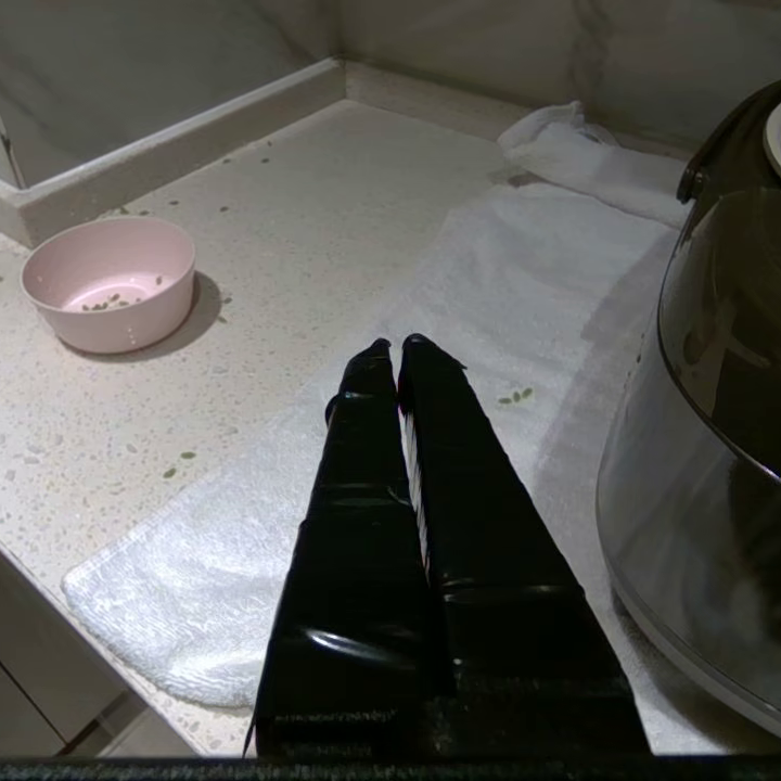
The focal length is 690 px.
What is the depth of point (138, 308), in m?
0.449
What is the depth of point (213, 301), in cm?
52.4
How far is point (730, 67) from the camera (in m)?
0.558
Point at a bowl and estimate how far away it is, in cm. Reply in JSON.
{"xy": [107, 272], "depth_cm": 53.4}
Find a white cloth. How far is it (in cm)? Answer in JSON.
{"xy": [532, 294], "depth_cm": 50.5}
